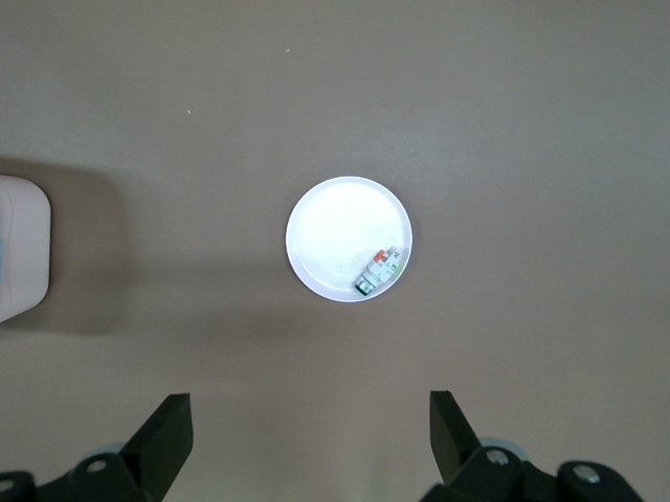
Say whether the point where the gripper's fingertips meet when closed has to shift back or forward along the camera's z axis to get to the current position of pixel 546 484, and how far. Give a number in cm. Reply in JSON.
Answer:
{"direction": "back", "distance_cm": 6.5}

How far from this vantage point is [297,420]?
0.645m

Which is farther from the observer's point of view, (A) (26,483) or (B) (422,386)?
(B) (422,386)

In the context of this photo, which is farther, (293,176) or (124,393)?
(124,393)

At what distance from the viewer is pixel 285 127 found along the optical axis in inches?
23.23

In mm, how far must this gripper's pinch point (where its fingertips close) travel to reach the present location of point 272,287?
464

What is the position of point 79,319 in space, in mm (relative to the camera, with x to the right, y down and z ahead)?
(-400, 104, 622)

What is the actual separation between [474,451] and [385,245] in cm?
50.3

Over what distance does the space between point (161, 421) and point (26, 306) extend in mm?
587

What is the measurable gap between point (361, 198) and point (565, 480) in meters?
0.522

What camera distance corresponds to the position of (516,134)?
0.594 m

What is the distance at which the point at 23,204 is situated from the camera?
20.83 inches

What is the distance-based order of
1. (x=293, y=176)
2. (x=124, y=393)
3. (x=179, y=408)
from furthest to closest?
1. (x=124, y=393)
2. (x=293, y=176)
3. (x=179, y=408)

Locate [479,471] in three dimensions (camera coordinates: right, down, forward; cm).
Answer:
(3.5, 5.4, 9.9)

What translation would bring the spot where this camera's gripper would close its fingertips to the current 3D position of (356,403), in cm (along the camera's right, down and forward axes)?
(4.1, 18.0, 47.9)

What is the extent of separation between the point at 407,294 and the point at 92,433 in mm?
551

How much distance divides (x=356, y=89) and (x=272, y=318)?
0.363 m

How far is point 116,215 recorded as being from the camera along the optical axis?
1.980ft

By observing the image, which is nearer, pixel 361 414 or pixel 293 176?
pixel 293 176

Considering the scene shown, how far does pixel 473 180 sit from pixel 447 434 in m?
0.534

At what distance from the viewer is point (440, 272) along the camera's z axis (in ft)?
2.027

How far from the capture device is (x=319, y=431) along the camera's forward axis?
2.124 feet

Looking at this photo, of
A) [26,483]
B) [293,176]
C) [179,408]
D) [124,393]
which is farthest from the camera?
[124,393]

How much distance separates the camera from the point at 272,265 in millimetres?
615

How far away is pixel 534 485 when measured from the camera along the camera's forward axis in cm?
9.9

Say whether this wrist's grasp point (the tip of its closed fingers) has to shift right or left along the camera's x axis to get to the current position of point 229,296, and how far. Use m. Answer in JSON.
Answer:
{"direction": "left", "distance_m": 0.154}

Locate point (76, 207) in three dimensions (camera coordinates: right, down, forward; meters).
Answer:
(-0.390, -0.068, 0.601)
